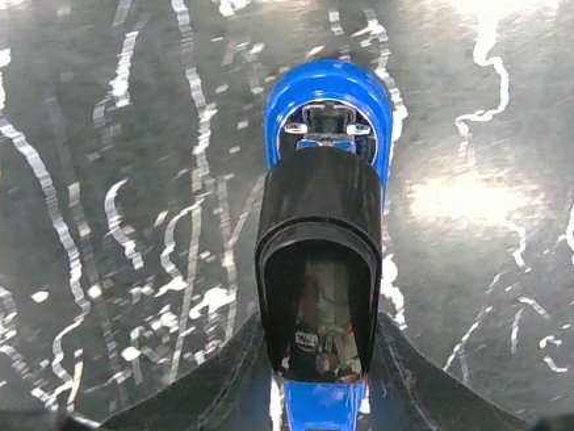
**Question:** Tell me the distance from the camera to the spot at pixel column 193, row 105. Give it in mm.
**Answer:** 202

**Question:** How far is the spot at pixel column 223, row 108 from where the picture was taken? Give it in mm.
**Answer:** 200

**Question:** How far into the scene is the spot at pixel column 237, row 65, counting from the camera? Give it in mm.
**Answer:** 194

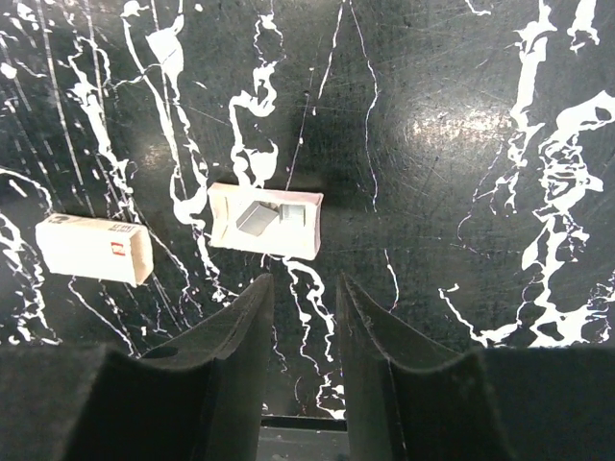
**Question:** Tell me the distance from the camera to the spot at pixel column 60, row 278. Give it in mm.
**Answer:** 240

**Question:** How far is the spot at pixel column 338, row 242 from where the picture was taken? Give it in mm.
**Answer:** 197

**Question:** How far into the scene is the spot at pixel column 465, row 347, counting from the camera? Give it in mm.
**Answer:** 223

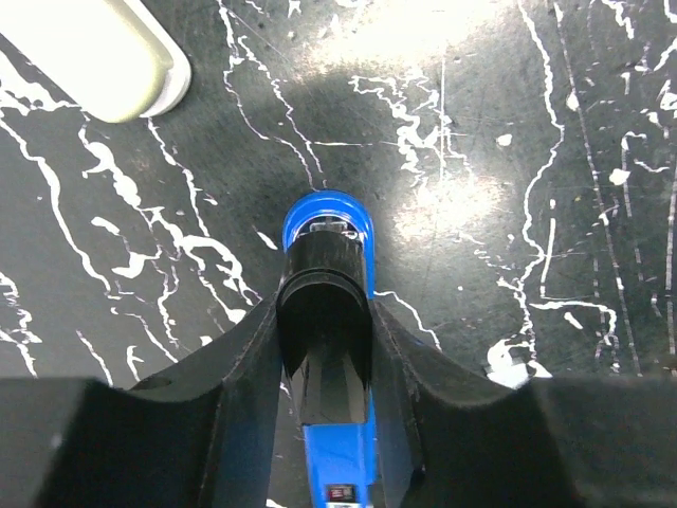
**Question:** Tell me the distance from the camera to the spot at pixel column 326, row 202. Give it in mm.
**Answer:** 157

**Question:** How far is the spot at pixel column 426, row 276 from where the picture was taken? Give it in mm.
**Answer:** 180

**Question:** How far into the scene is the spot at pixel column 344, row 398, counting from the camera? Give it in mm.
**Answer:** 136

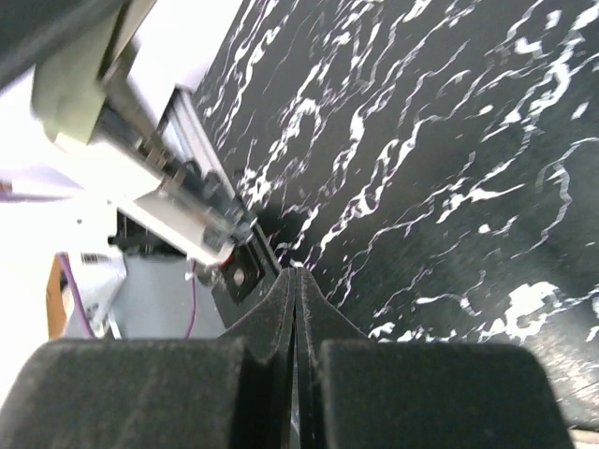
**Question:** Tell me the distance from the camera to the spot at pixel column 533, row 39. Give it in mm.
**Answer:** 257

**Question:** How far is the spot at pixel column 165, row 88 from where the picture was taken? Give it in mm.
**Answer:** 648

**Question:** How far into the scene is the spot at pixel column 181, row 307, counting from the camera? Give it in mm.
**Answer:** 599

